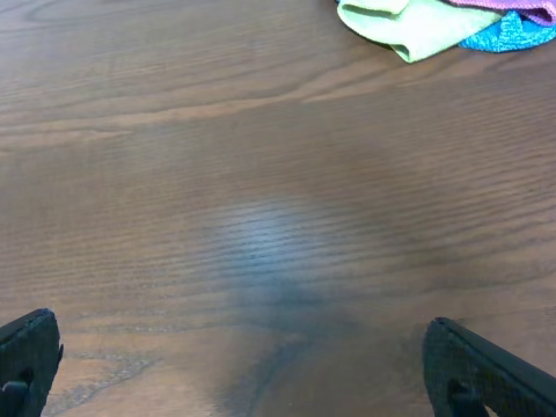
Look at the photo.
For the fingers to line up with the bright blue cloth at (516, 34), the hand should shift 21cm right.
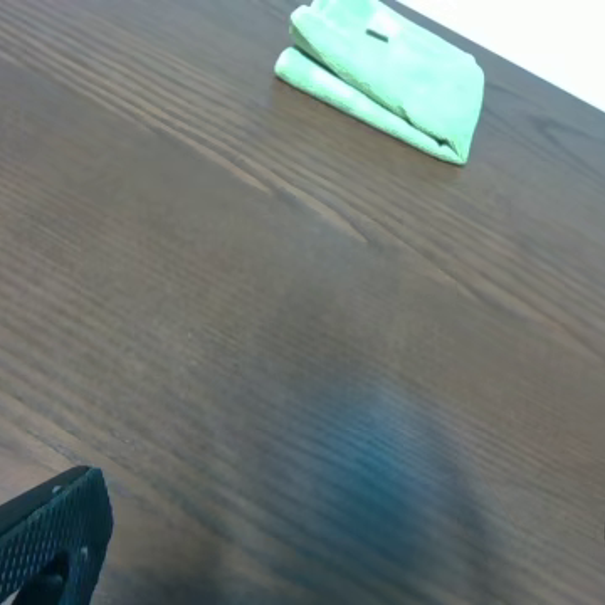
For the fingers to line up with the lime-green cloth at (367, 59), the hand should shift 1cm right.
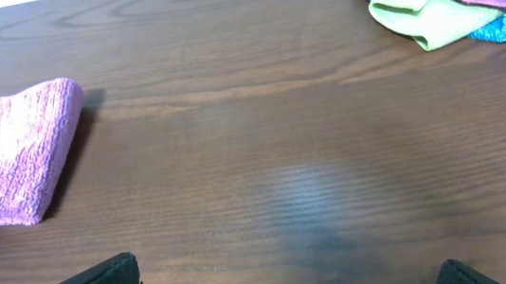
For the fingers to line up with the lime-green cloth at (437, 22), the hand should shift 15cm right.
